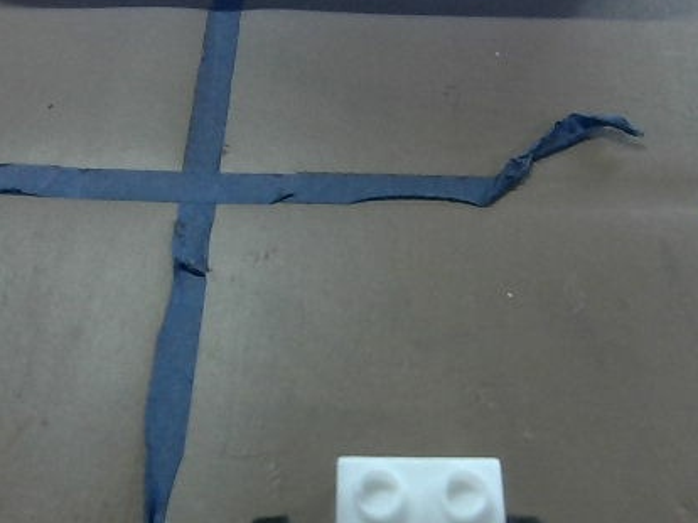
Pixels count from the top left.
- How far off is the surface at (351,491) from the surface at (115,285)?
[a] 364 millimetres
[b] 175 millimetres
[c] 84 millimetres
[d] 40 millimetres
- c
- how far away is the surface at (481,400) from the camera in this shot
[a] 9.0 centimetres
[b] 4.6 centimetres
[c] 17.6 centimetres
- c
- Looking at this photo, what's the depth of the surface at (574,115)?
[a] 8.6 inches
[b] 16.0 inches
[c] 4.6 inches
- a
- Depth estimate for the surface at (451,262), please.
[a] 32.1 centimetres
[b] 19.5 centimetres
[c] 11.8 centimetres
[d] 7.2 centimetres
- b
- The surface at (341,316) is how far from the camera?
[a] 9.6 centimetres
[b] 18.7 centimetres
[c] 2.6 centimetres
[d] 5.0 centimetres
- b
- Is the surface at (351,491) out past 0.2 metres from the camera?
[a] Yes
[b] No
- b
